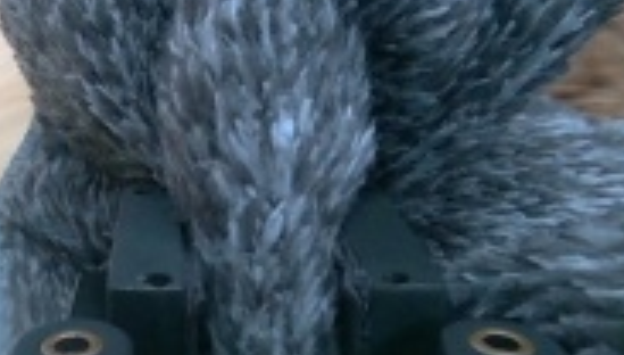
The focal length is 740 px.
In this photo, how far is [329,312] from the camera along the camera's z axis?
87 mm

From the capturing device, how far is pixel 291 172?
0.09 meters

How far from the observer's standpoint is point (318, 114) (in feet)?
0.30

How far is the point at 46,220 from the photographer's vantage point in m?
0.11

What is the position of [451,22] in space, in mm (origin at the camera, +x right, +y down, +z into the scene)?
(17, -19, 100)

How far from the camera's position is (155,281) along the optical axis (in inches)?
3.19

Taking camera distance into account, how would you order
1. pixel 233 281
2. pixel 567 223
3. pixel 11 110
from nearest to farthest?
pixel 233 281
pixel 567 223
pixel 11 110

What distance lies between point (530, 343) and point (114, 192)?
6.4 centimetres

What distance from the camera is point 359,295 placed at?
8.3cm

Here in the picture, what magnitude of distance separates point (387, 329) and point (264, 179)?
0.02 m

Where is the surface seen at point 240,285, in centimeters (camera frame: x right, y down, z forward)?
(-0.8, 1.2, 8.5)

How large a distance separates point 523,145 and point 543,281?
2.3 cm

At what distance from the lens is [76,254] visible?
4.36 inches

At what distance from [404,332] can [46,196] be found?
6.2 cm

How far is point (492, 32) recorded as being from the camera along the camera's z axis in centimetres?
10.6

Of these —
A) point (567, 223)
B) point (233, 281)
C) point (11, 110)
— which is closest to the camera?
point (233, 281)

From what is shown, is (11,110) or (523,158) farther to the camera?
(11,110)

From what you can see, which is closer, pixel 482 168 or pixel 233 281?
pixel 233 281

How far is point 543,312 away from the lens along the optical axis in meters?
0.10

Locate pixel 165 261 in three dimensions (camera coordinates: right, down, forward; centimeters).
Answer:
(-1.7, 1.0, 8.3)

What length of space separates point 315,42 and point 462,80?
0.94 inches
